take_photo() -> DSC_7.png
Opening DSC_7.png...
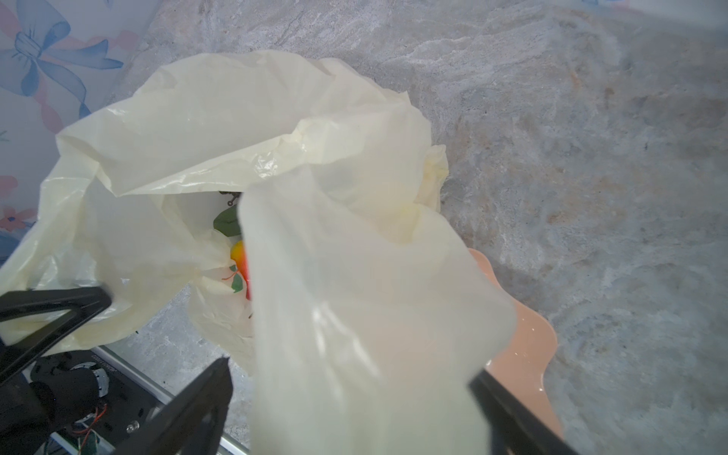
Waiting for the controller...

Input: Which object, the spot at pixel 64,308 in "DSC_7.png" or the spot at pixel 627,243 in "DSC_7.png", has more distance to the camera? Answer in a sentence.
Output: My answer is the spot at pixel 627,243 in "DSC_7.png".
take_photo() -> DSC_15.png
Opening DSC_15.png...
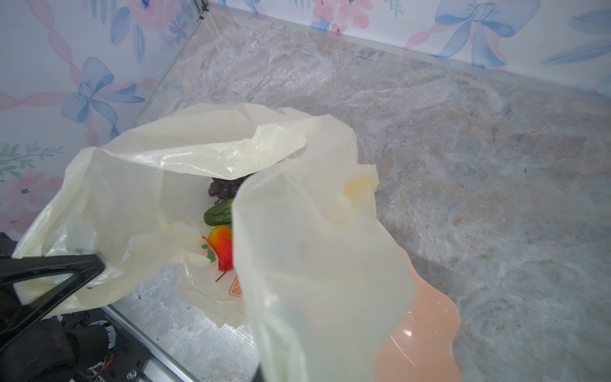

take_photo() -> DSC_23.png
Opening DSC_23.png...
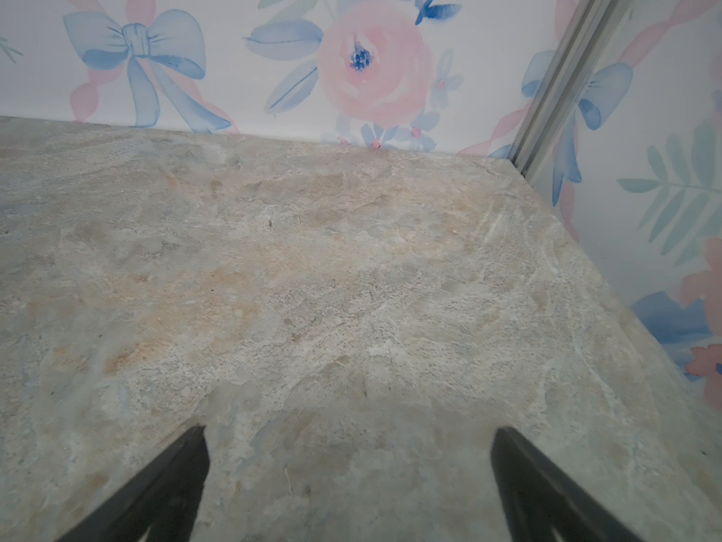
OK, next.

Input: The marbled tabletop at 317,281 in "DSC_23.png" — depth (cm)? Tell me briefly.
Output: 23.9 cm from the camera.
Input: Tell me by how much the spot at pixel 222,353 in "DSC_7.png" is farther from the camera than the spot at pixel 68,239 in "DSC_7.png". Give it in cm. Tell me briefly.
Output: Estimated 20.5 cm.
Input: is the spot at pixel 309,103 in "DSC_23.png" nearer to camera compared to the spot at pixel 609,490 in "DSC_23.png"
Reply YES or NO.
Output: NO
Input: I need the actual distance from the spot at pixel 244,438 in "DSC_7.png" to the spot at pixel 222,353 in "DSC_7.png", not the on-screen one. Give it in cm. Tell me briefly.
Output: Roughly 10.4 cm in a straight line.
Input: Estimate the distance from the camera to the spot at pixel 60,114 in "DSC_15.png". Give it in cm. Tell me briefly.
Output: Somewhere near 46.1 cm.
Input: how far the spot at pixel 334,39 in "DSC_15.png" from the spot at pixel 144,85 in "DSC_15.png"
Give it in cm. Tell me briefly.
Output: Around 52.4 cm.
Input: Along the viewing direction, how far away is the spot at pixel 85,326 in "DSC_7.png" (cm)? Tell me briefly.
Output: About 16.3 cm.
